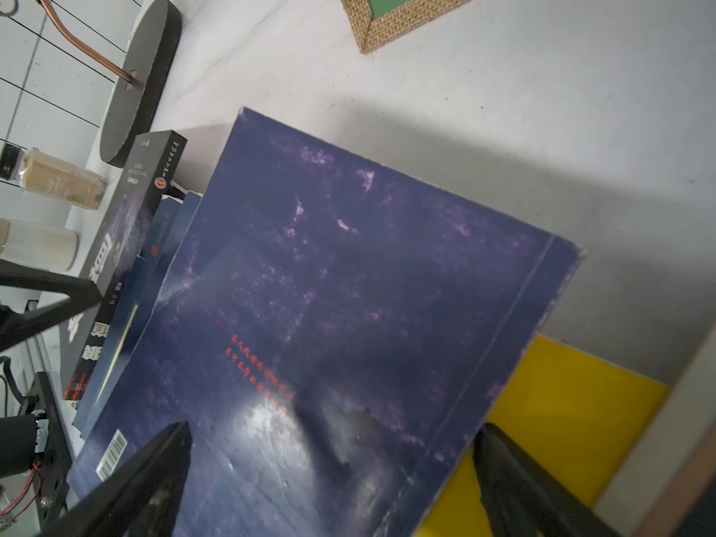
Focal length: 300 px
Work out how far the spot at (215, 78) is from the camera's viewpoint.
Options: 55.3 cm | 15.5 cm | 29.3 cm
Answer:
29.3 cm
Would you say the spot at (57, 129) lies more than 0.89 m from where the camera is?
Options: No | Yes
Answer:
No
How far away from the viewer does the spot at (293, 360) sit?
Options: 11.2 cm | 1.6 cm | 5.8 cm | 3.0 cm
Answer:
11.2 cm
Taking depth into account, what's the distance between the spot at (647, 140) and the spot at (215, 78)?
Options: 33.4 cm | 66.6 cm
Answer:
33.4 cm
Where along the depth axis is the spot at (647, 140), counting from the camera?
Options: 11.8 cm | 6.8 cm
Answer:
11.8 cm
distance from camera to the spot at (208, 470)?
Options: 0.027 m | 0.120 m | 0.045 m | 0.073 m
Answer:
0.120 m
